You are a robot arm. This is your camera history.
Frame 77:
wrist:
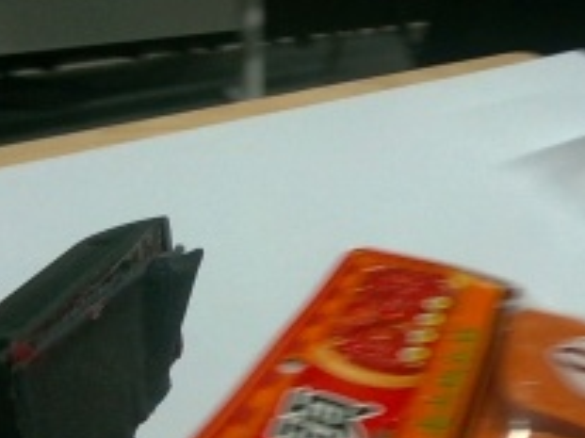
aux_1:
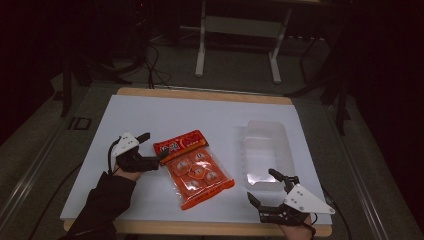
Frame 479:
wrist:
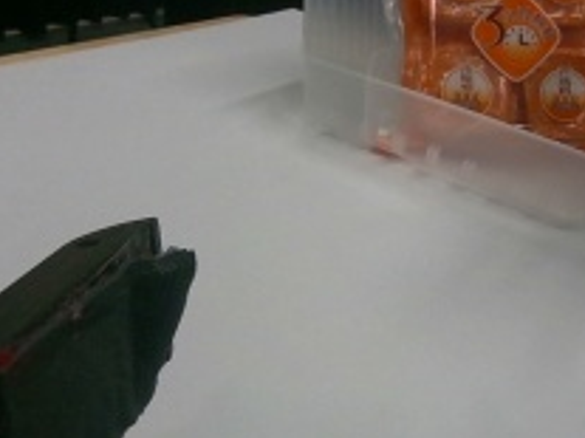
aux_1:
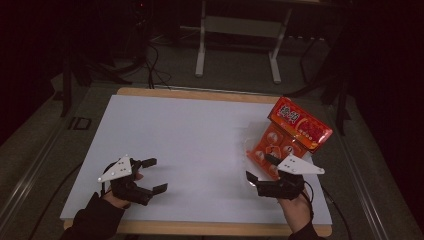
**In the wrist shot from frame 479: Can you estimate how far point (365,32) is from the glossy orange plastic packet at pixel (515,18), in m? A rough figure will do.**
It's about 0.13 m.

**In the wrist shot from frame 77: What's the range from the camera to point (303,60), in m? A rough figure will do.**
2.34 m.

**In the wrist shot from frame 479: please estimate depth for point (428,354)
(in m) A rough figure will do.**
It's roughly 0.25 m from the lens.

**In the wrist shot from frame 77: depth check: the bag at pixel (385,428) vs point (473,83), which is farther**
Point (473,83).

